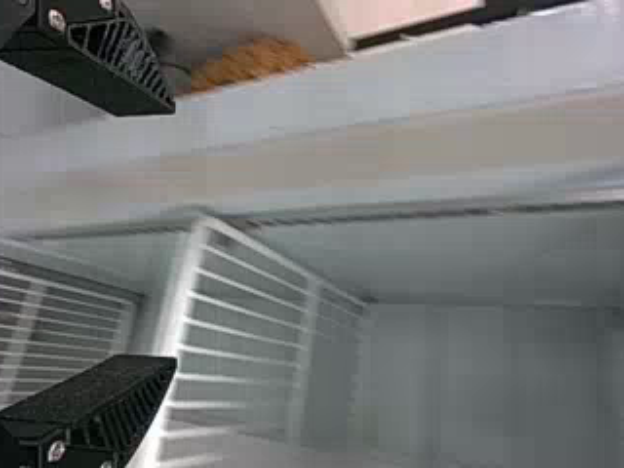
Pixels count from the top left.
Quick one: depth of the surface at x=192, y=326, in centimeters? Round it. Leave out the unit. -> 28
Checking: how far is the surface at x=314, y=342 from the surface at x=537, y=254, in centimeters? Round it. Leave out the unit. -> 24
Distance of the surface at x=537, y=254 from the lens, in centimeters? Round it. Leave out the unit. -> 30
